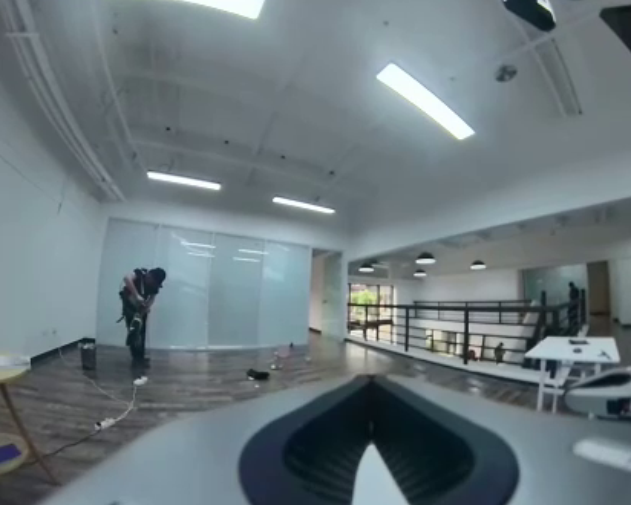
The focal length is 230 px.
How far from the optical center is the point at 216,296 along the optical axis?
4257 mm

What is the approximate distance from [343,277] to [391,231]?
1.625 metres

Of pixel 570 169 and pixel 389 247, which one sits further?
pixel 389 247

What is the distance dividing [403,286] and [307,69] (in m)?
4.588

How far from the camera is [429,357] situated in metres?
3.255

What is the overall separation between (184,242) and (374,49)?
4.129 meters

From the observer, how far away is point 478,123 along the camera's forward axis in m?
2.464

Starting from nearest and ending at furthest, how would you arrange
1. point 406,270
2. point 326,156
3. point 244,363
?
point 244,363
point 326,156
point 406,270

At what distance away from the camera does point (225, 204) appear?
459.4cm

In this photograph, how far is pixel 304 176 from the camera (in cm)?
426.9

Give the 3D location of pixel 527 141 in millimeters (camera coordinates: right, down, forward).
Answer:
(2630, -1520, 2086)

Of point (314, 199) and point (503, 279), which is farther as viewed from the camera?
point (314, 199)

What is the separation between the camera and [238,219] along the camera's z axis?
4646 mm

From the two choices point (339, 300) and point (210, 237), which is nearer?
point (210, 237)

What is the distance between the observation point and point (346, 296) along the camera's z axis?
5.225 m

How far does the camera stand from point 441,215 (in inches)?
129.99

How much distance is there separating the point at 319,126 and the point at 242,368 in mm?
3633

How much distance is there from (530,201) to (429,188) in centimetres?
172.0

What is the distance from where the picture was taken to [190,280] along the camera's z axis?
13.493 feet

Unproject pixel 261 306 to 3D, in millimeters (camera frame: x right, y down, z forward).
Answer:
(-1081, 1048, 4549)

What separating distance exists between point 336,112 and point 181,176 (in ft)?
7.896

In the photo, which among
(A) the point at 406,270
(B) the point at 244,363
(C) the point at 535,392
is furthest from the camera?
(A) the point at 406,270

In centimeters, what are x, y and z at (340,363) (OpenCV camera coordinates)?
(34.8, 173.7, 340.5)
